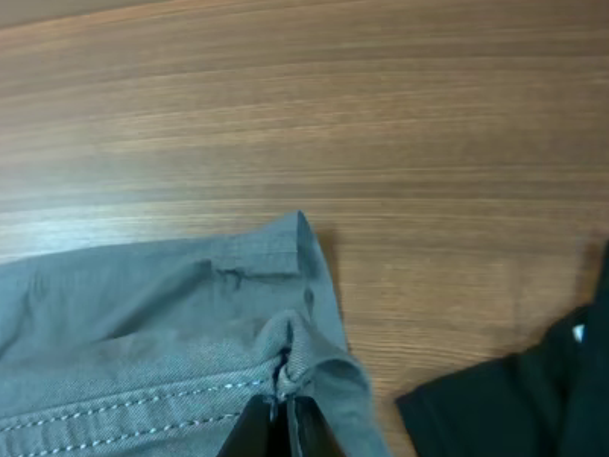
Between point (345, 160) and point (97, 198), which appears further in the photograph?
point (97, 198)

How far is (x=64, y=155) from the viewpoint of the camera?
475 mm

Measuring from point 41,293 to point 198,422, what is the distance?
192 mm

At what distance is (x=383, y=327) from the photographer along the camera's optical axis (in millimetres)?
358

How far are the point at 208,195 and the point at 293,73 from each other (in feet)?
0.440

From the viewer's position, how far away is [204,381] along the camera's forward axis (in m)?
0.358

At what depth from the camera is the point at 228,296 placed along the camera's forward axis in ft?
1.269

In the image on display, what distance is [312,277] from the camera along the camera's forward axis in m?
0.371

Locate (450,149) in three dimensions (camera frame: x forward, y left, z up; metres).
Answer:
(0.391, -0.113, 0.061)

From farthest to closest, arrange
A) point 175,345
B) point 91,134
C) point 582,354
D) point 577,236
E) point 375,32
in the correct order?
1. point 91,134
2. point 375,32
3. point 175,345
4. point 577,236
5. point 582,354

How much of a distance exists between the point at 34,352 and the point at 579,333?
419 mm

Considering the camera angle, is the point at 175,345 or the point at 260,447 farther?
the point at 175,345

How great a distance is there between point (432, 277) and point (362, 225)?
0.215 feet

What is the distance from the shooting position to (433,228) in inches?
14.72

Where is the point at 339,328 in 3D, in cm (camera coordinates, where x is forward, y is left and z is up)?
(35.6, -2.5, -7.2)

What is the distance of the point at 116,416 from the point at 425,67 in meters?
0.373

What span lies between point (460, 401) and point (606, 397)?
0.083m

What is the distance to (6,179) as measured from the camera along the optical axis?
48.1 cm

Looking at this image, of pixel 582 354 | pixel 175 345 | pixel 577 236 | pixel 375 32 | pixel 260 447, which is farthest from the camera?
pixel 375 32

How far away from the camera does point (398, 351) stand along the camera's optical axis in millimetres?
351

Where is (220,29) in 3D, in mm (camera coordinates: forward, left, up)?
(481, 82, 195)

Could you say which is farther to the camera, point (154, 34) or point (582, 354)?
point (154, 34)

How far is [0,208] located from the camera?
471 mm
